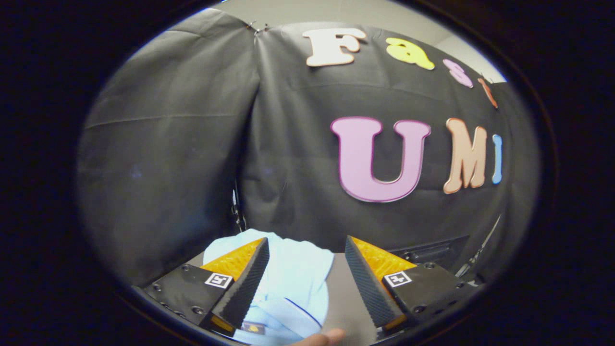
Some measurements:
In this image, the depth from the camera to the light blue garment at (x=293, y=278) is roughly 9.3 inches.
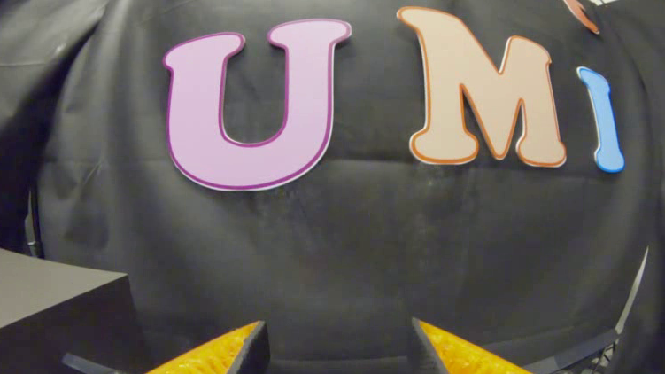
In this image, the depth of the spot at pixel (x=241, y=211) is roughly 15.0 inches.
